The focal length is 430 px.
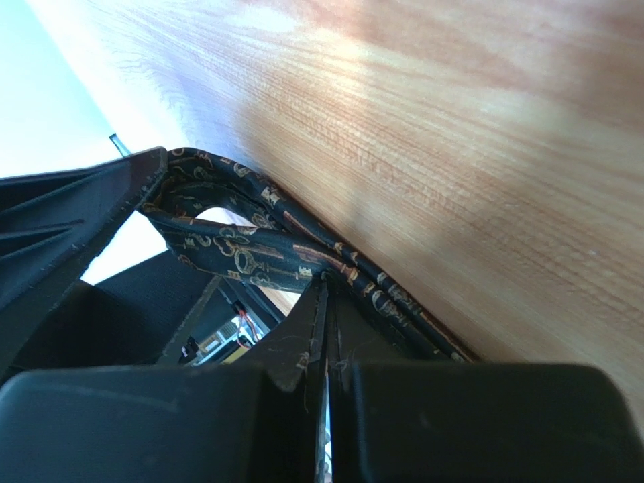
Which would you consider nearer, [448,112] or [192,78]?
[448,112]

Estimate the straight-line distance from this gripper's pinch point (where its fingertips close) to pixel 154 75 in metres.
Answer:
0.128

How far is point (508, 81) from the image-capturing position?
52mm

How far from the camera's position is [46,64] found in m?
0.540

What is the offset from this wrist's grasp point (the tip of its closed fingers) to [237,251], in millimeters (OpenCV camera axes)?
(-33, -13, 6)

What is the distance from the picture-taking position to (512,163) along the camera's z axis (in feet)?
0.196

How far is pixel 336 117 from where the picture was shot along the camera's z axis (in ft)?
0.296

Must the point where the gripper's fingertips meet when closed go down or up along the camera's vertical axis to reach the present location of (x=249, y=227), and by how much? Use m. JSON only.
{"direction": "up", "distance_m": 0.021}

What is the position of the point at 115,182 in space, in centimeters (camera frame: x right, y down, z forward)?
(-7.2, -2.1, 15.1)

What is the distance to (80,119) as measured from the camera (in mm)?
592

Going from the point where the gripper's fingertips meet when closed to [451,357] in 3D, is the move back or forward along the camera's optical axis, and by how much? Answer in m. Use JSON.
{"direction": "back", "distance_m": 0.037}

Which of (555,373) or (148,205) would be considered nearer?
(555,373)

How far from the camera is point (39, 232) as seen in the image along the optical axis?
143mm

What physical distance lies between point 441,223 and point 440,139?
20 millimetres

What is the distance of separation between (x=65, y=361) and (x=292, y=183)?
127 millimetres

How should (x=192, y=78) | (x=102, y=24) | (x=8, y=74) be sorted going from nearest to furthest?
(x=192, y=78), (x=102, y=24), (x=8, y=74)

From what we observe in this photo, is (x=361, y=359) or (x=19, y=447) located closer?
(x=19, y=447)

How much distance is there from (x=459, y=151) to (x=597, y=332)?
0.118 ft

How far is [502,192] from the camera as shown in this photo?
6.5 centimetres

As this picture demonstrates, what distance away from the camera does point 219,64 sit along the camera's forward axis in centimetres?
12.5

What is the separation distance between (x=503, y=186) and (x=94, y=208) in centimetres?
13.2

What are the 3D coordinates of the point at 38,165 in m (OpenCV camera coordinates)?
(-0.378, -0.102, 0.580)

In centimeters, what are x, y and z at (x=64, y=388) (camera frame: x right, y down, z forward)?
(-2.0, 1.1, 3.4)

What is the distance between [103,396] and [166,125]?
0.240 m

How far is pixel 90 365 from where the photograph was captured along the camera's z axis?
18.9 centimetres

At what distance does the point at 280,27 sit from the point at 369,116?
0.026m

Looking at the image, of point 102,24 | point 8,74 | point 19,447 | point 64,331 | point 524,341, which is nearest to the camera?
point 19,447
